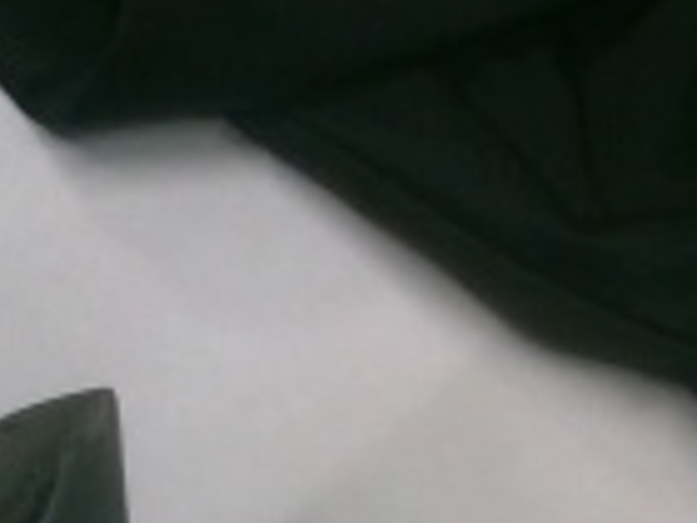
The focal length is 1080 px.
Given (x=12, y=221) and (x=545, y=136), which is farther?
(x=545, y=136)

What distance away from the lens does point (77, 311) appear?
0.16 meters

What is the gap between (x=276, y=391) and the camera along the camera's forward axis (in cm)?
15.6

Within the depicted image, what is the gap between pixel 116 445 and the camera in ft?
0.31

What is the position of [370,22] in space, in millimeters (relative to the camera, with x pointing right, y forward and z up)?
(4, 190, 40)

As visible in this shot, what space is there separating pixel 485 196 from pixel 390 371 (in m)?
0.04

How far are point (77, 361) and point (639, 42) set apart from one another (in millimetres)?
123

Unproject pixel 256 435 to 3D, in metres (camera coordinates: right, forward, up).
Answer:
(-0.013, 0.151, -0.025)

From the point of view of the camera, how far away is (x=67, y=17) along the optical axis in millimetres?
184

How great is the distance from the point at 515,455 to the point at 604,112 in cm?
7.3

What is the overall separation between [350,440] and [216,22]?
0.241ft

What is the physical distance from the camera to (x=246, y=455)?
149 mm

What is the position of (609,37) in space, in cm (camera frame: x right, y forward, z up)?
(5.0, 21.0, 4.2)

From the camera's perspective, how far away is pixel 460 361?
16.4 cm

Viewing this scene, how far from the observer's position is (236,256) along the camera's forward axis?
169 millimetres

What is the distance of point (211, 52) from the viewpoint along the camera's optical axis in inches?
7.15

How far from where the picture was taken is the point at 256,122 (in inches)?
7.26

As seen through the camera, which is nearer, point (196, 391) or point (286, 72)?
point (196, 391)
